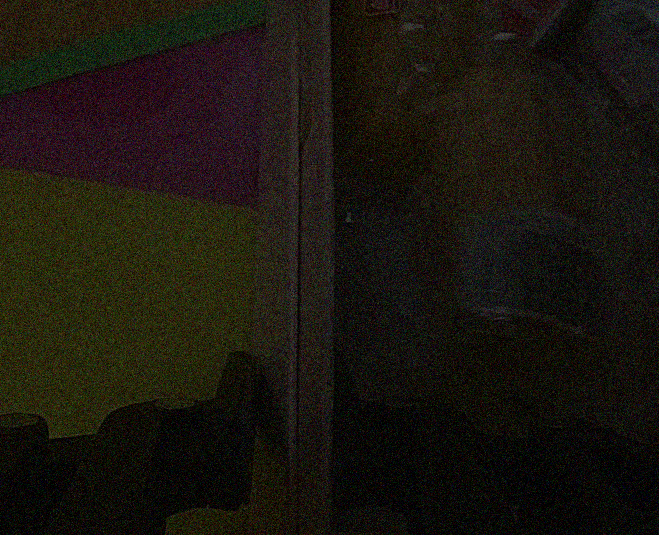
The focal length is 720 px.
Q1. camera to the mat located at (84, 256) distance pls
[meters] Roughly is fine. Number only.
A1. 0.18

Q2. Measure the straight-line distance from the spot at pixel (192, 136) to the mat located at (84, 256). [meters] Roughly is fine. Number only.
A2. 0.05

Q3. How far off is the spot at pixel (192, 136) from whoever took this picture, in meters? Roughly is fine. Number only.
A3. 0.20

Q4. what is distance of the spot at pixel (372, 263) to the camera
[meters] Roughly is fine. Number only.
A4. 0.18

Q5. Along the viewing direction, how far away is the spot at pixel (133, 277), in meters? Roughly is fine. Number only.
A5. 0.18

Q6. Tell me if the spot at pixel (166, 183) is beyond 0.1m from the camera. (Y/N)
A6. Y

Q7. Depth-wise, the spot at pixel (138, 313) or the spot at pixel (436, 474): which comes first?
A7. spot at pixel (436, 474)

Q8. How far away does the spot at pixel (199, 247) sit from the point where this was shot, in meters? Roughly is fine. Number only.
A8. 0.18

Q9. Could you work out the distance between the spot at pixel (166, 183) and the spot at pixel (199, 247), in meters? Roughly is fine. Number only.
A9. 0.02

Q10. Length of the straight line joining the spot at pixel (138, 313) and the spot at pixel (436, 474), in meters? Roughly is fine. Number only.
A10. 0.11

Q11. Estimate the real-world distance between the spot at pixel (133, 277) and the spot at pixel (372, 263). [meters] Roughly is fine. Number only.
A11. 0.06

